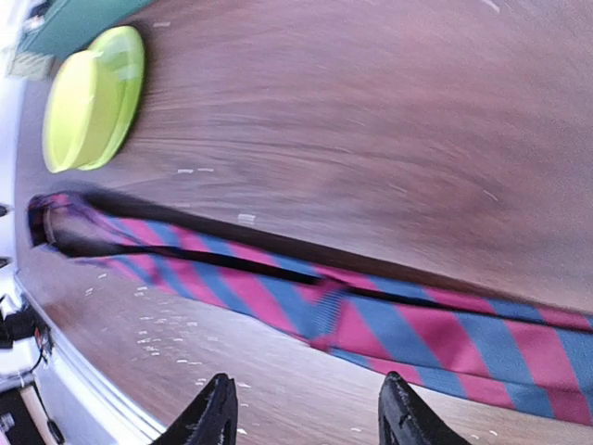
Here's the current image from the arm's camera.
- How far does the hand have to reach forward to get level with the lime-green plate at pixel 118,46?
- 23.1cm
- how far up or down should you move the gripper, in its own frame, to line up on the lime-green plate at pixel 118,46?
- Up: 14.8cm
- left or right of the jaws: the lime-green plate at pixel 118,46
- Left
